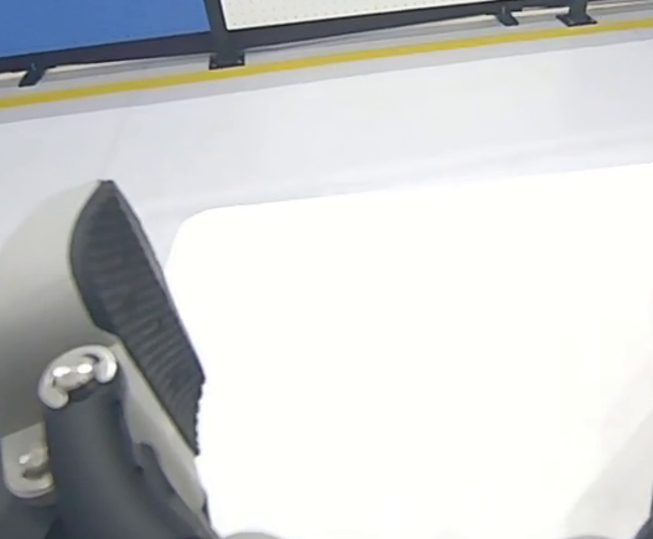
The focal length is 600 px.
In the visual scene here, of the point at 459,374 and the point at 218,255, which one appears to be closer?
the point at 459,374

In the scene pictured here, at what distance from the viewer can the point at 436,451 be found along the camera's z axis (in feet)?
1.127

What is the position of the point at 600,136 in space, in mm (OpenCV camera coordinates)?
(811, -390, 1640)

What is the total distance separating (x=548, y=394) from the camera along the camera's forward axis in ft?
1.171

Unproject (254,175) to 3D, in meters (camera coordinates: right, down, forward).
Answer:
(-0.202, -0.270, 1.711)

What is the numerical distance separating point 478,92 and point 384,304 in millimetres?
1691

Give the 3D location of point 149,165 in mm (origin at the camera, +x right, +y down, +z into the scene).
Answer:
(-522, -311, 1807)

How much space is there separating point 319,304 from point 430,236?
11.1 centimetres

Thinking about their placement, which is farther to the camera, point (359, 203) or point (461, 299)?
point (359, 203)

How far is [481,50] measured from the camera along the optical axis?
2.151m

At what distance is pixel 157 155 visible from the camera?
1.845m

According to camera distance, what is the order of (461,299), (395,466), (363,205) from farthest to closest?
(363,205), (461,299), (395,466)

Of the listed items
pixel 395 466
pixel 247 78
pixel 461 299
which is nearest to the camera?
pixel 395 466

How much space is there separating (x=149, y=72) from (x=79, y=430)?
2449mm

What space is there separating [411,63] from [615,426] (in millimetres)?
2004

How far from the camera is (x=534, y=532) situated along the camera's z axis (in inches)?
11.91

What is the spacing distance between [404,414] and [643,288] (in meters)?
0.199

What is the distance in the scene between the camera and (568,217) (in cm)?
47.2

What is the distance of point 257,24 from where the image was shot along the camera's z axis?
7.370 ft

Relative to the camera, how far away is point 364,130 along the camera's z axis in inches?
71.64

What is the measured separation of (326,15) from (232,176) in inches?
36.94

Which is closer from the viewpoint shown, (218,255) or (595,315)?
(595,315)

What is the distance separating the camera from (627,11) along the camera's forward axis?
89.18 inches
